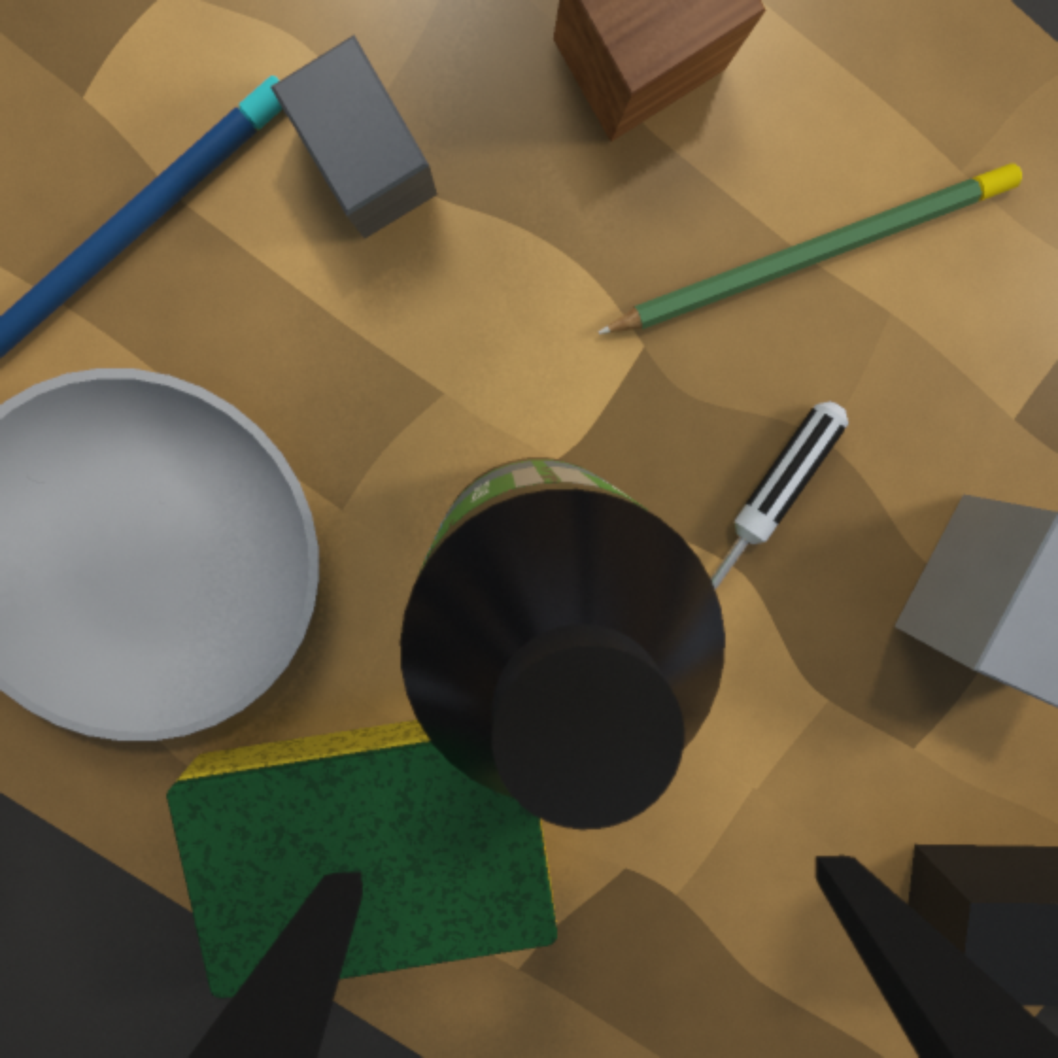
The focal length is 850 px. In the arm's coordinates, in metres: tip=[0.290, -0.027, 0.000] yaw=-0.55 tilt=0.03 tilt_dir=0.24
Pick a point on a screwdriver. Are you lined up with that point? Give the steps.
Screwdriver: pixel (784, 480)
Where the gripper would land: (572, 791)
Error right in the image ~ 0.080 m
Error up in the image ~ 0.050 m
Image right, in the arm's axes = (cos(yaw), sin(yaw)) = (cos(-0.55), sin(-0.55)) = (0.853, -0.523)
Image up, in the arm's axes = (-sin(yaw), cos(yaw)) = (0.523, 0.853)
Move = error right * image right + error up * image up = 0.080 * (0.853, -0.523) + 0.050 * (0.523, 0.853) = (0.094, 0.001) m
New position = tip + move = (0.290, -0.027) + (0.094, 0.001) = (0.384, -0.026) m
Distance to move = sqrt(0.094**2 + 0.001**2) = 0.094 m
Lined up (within 0.02 m)? 0.094 >= 0.02, so no
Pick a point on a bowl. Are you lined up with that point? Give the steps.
Bowl: pixel (146, 556)
Where the gripper would land: (572, 791)
Error right in the image ~ -0.128 m
Error up in the image ~ 0.031 m
Image right, in the arm's axes = (cos(yaw), sin(yaw)) = (cos(-0.55), sin(-0.55)) = (0.853, -0.523)
Image up, in the arm's axes = (-sin(yaw), cos(yaw)) = (0.523, 0.853)
Move = error right * image right + error up * image up = -0.128 * (0.853, -0.523) + 0.031 * (0.523, 0.853) = (-0.093, 0.093) m
New position = tip + move = (0.290, -0.027) + (-0.093, 0.093) = (0.197, 0.066) m
Distance to move = sqrt((-0.093)**2 + 0.093**2) = 0.132 m
Lined up (within 0.02 m)? 0.132 >= 0.02, so no
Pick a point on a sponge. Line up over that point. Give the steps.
Sponge: pixel (375, 820)
Where the gripper would land: (572, 791)
Error right in the image ~ -0.055 m
Error up in the image ~ -0.052 m
Image right, in the arm's axes = (cos(yaw), sin(yaw)) = (cos(-0.55), sin(-0.55)) = (0.853, -0.523)
Image up, in the arm's axes = (-sin(yaw), cos(yaw)) = (0.523, 0.853)
Move = error right * image right + error up * image up = -0.055 * (0.853, -0.523) + (-0.052) * (0.523, 0.853) = (-0.074, -0.016) m
New position = tip + move = (0.290, -0.027) + (-0.074, -0.016) = (0.216, -0.043) m
Distance to move = sqrt((-0.074)**2 + (-0.016)**2) = 0.076 m
Lined up before the move (within 0.02 m)? 0.076 >= 0.02, so no
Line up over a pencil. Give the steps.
Pencil: pixel (819, 248)
Where the gripper would land: (572, 791)
Error right in the image ~ 0.091 m
Error up in the image ~ 0.123 m
Image right, in the arm's axes = (cos(yaw), sin(yaw)) = (cos(-0.55), sin(-0.55)) = (0.853, -0.523)
Image up, in the arm's axes = (-sin(yaw), cos(yaw)) = (0.523, 0.853)
Move = error right * image right + error up * image up = 0.091 * (0.853, -0.523) + 0.123 * (0.523, 0.853) = (0.142, 0.057) m
New position = tip + move = (0.290, -0.027) + (0.142, 0.057) = (0.432, 0.030) m
Distance to move = sqrt(0.142**2 + 0.057**2) = 0.153 m
Lined up before the move (within 0.02 m)? 0.153 >= 0.02, so no
